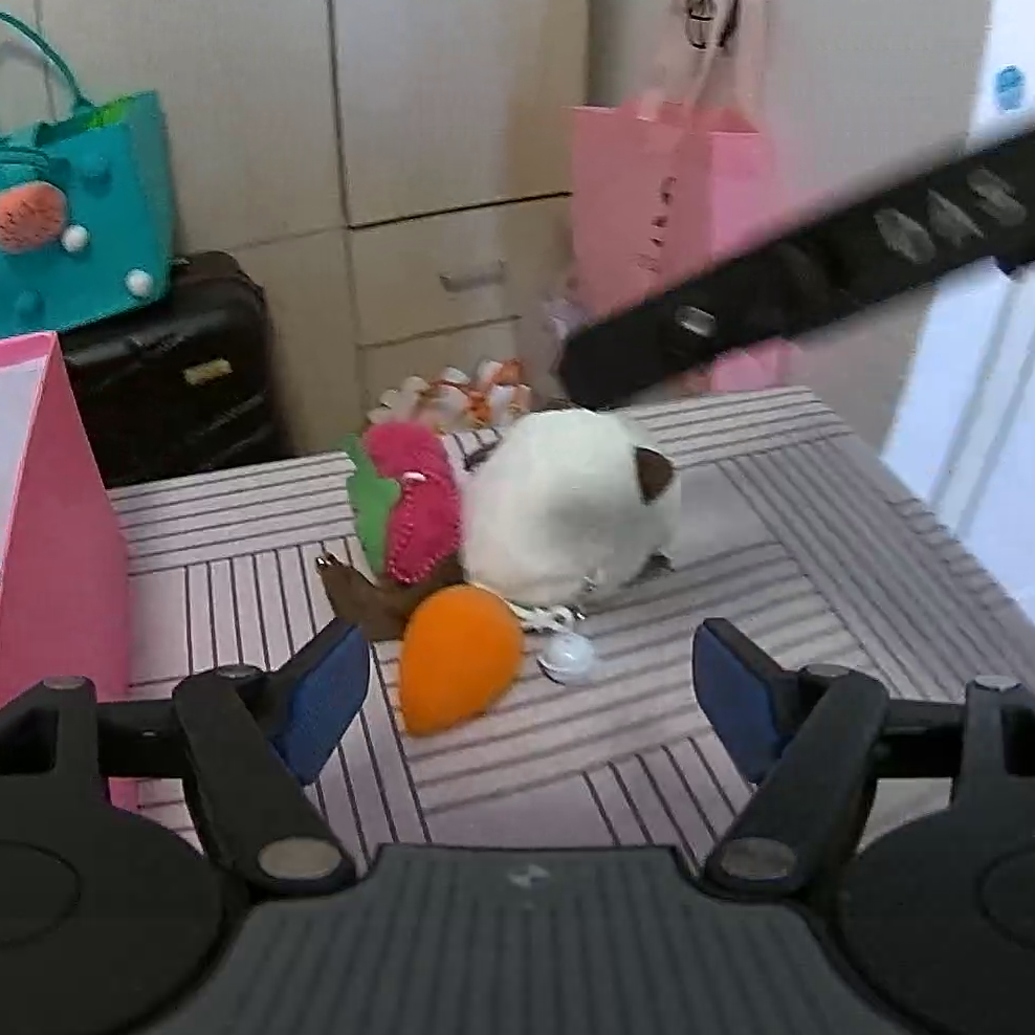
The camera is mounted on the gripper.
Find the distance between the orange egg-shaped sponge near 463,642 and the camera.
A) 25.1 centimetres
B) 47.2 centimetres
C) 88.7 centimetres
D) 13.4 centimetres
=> A)
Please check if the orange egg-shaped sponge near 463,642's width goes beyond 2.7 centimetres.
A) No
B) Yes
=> B)
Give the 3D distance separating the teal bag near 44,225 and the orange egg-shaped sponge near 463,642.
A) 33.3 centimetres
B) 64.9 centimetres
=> B)
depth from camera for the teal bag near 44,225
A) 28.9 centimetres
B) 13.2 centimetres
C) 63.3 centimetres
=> C)
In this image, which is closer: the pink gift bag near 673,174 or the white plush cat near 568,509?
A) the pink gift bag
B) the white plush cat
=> B)
